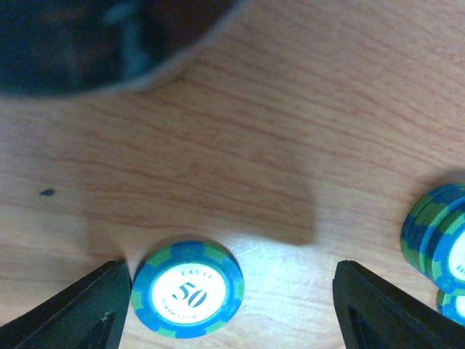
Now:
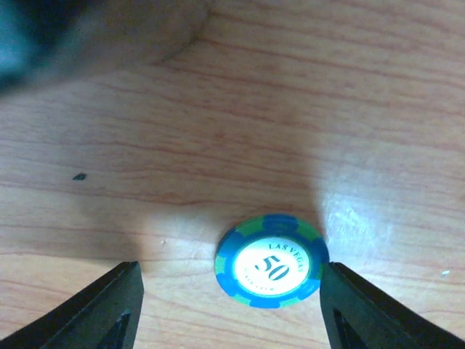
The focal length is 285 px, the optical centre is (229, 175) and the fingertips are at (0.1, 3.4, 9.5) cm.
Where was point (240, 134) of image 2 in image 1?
[214, 166]
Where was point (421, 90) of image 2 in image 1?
[358, 145]
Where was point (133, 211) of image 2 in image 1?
[99, 232]
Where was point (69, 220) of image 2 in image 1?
[25, 237]
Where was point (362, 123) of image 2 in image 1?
[313, 166]
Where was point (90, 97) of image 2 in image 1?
[76, 117]
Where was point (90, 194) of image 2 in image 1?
[55, 211]
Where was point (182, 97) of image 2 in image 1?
[165, 127]
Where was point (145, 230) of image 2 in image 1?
[108, 252]
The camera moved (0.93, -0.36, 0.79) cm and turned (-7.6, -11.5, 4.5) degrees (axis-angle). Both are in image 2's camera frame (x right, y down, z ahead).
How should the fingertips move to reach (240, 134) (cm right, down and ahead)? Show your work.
Same point in image 1: (214, 166)
Lens distortion: small
Corrected for the turn = (214, 166) rotated by (7.6, 11.5, -4.5) degrees = (270, 126)
Shift in x = 270 - 240 = 30 px
Pixels from centre = 270 - 229 = 41 px
Depth = (focal length × move right - pixels from centre × move ahead) / shift = (285 × 0.93 - 41 × 0.79) / 30 = (265.05 - 32.39) / 30 = 232.66 / 30 = 7.8 cm
Right of the camera = (x - centre x) × depth / focal length = (240 - 229) × 7.8 / 285 = 0.3 cm
Down from the camera = (y - centre y) × depth / focal length = (134 - 175) × 7.8 / 285 = -1.1 cm
From the fingertips = (right, down, depth) - fingertips = (0.3, -1.1, 7.8) - (0.1, 3.4, 9.5) = (0.2, -4.5, -1.7) cm
Between the fingers? no
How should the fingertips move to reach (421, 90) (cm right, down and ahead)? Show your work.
Same point in image 1: (358, 145)
Lens distortion: small
Corrected for the turn = (358, 145) rotated by (7.6, 11.5, -4.5) degrees = (435, 85)
Shift in x = 435 - 421 = 14 px
Pixels from centre = 435 - 229 = 206 px
Depth = (focal length × move right - pixels from centre × move ahead) / shift = (285 × 0.93 - 206 × 0.79) / 14 = (265.05 - 162.74) / 14 = 102.31 / 14 = 7.3 cm
Right of the camera = (x - centre x) × depth / focal length = (421 - 229) × 7.3 / 285 = 4.9 cm
Down from the camera = (y - centre y) × depth / focal length = (90 - 175) × 7.3 / 285 = -2.2 cm
From the fingertips = (right, down, depth) - fingertips = (4.9, -2.2, 7.3) - (0.1, 3.4, 9.5) = (4.8, -5.6, -2.2) cm
Between the fingers? no
